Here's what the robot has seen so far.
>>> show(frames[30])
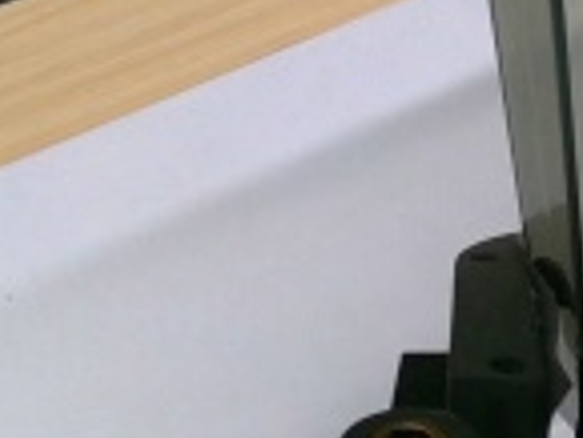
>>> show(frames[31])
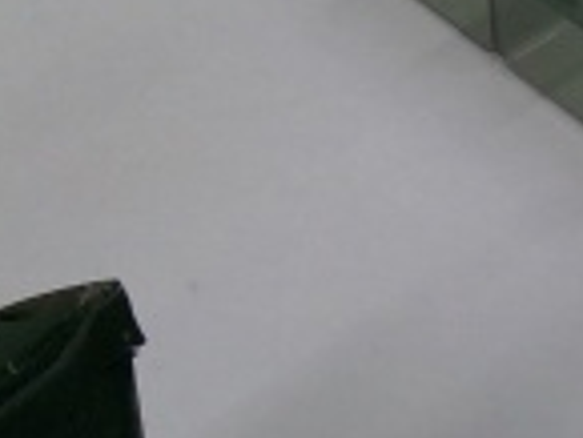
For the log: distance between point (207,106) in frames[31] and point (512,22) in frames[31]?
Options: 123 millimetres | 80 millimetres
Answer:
80 millimetres
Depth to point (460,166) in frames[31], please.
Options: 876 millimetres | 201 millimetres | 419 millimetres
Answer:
201 millimetres
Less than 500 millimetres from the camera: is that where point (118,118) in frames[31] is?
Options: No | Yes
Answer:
Yes
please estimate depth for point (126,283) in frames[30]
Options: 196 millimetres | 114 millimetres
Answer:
196 millimetres
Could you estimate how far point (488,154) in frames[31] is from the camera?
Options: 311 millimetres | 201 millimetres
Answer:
201 millimetres
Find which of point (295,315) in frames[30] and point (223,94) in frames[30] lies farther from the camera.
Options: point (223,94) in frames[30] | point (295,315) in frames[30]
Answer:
point (223,94) in frames[30]
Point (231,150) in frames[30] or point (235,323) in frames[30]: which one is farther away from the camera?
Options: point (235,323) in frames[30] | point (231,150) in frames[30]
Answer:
point (231,150) in frames[30]
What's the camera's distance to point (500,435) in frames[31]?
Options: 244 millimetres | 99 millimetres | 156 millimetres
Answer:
156 millimetres
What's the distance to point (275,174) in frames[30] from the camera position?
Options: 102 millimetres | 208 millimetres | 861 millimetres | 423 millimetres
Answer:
208 millimetres
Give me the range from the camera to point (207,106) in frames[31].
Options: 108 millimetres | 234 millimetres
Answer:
234 millimetres
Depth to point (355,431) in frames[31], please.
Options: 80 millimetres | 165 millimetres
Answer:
165 millimetres
